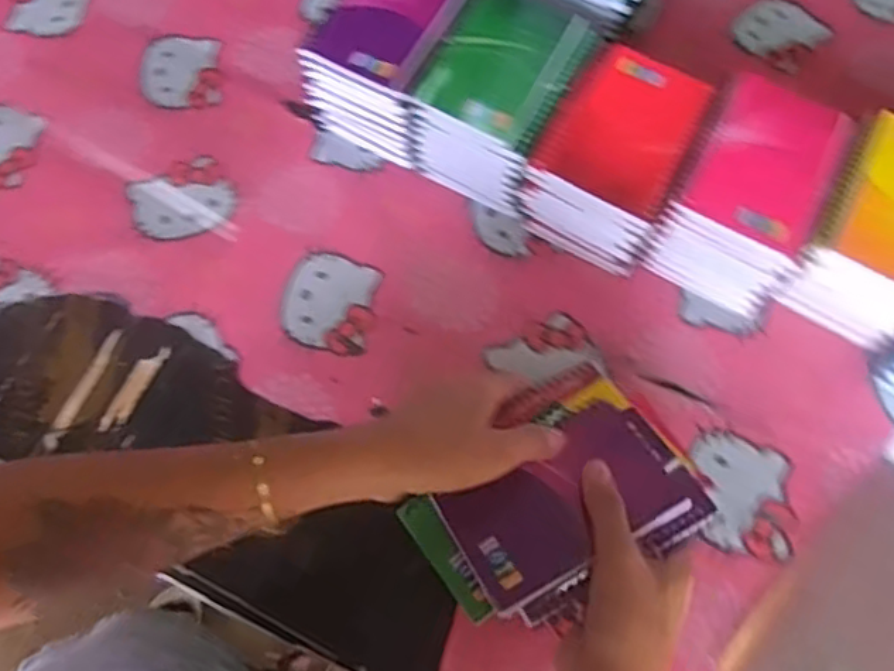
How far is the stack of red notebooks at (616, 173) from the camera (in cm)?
60.4
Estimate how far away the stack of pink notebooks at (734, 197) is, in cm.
58.8
